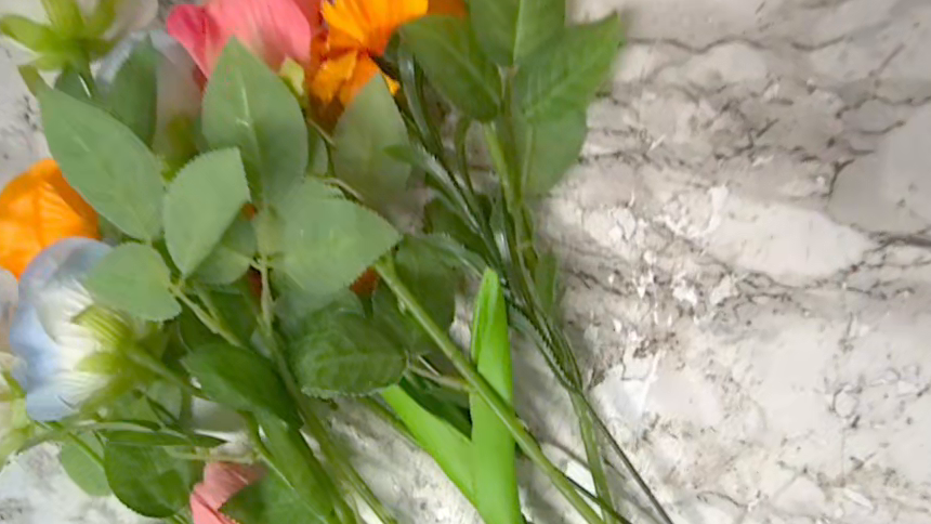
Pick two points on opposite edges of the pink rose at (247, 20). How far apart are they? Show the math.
Actual size ≈ 6.3 cm
Opposite edges: (168, 30), (321, 11)
Apparent size = √((321 - 168)² + (30 - 11)²) = 154 px
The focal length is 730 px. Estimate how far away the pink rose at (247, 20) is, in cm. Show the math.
Depth = focal length × actual size / apparent size = 730 × 6.3 / 154 = 29.9 cm
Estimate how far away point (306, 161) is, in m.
0.29
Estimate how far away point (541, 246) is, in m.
0.30
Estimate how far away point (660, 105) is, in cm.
28.8
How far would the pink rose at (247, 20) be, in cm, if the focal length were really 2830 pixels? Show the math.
Depth = focal length × actual size / apparent size = 2830 × 6.3 / 154 = 115.8 cm
